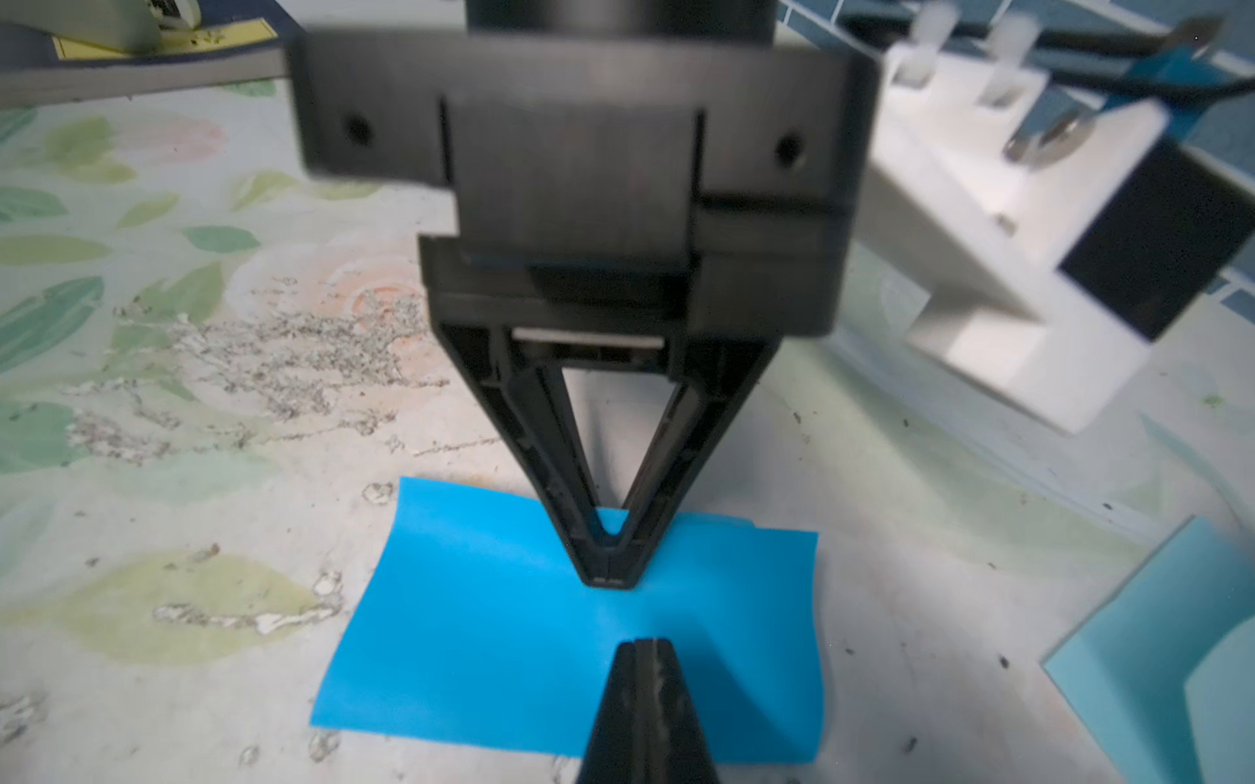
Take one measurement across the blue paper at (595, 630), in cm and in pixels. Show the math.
Physical span: about 12.5 cm
Edge pixels: (361, 602), (818, 657)
Apparent span = sqrt((818 - 361)^2 + (657 - 602)^2) = 460 px
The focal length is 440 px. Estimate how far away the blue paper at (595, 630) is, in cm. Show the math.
Distance = focal length * physical span / apparent span = 440 * 12.5 / 460 = 12.0 cm
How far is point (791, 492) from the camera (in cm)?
15.7
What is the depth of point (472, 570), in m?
0.122
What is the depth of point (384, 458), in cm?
13.8
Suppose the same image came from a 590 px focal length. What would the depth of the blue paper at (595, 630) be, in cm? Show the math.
Distance = focal length * physical span / apparent span = 590 * 12.5 / 460 = 16.0 cm
